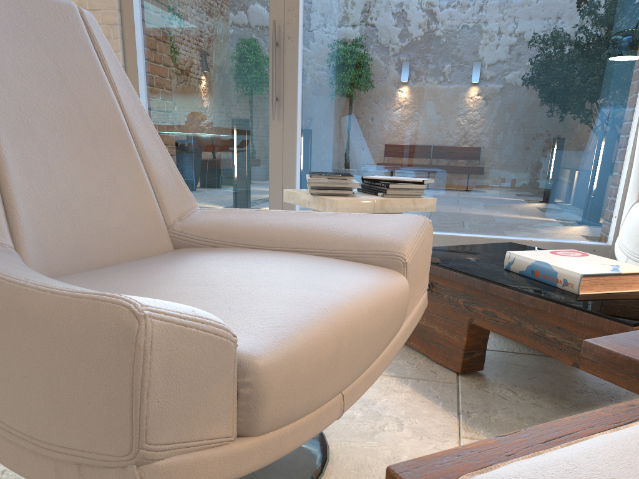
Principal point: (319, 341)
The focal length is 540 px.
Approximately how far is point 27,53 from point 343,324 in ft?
3.04

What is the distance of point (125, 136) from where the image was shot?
4.41 feet

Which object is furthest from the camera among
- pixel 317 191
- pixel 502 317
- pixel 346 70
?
pixel 346 70

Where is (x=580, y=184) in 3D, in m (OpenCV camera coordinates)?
(1.45, -0.87, 3.01)

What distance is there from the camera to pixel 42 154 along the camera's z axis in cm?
117

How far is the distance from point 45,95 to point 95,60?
20cm

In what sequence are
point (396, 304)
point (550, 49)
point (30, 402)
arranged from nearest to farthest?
point (30, 402)
point (396, 304)
point (550, 49)

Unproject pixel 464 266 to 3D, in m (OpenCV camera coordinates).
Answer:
(0.46, -0.24, 1.73)

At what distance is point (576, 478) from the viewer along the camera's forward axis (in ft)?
1.59

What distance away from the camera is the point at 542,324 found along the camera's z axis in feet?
4.75

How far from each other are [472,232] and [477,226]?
4 cm

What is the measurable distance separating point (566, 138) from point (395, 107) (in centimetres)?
95

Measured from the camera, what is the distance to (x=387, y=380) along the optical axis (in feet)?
5.63

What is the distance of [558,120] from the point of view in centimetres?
294

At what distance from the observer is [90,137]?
127 cm

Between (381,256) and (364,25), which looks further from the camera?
(364,25)

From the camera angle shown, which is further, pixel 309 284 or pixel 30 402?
pixel 309 284

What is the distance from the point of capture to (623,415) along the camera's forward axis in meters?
0.74

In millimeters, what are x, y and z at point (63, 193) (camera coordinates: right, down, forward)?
(-564, -326, 1200)

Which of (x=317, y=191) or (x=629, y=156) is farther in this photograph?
(x=629, y=156)

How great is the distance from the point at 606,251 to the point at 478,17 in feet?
4.71

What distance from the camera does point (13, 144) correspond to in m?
1.11

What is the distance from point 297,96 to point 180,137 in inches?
32.2
